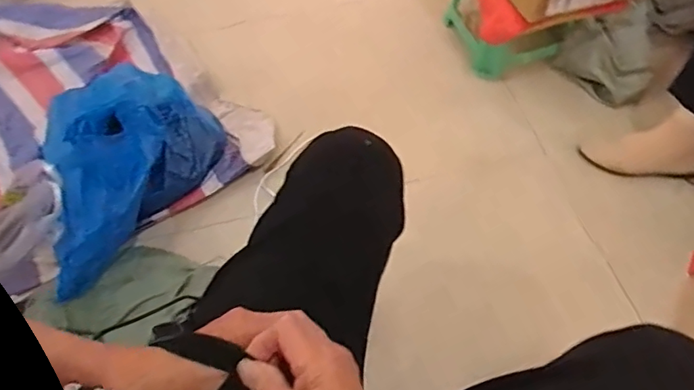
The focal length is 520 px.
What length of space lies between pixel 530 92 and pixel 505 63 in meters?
0.102

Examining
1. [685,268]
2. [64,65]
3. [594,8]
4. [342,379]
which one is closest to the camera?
[342,379]

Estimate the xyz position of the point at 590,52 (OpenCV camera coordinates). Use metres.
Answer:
(0.554, -0.325, 1.192)

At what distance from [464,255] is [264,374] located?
0.716 metres

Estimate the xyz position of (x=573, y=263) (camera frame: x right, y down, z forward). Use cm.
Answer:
(41.9, 12.7, 96.8)

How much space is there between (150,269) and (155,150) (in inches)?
9.08

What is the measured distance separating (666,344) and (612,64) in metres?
0.892

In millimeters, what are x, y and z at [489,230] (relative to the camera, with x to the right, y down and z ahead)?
(276, 70, 1017)

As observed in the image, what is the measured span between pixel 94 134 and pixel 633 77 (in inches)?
44.51

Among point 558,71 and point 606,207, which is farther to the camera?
point 558,71

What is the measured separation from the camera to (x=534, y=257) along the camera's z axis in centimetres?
98.5

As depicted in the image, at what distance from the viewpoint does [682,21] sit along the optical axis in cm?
126.2

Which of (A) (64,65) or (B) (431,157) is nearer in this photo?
(B) (431,157)

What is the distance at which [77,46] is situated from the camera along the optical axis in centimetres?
140.5

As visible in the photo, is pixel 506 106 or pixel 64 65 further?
pixel 64 65

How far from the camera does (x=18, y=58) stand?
1.346m

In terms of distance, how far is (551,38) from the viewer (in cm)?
120.0

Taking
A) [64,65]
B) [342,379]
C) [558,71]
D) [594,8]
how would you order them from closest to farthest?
[342,379], [594,8], [558,71], [64,65]

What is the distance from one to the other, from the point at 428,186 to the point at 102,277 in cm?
64.6

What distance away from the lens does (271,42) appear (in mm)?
1395

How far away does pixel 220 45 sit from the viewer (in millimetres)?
1396

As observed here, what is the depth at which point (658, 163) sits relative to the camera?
1.060 metres

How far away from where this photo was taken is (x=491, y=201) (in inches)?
40.58
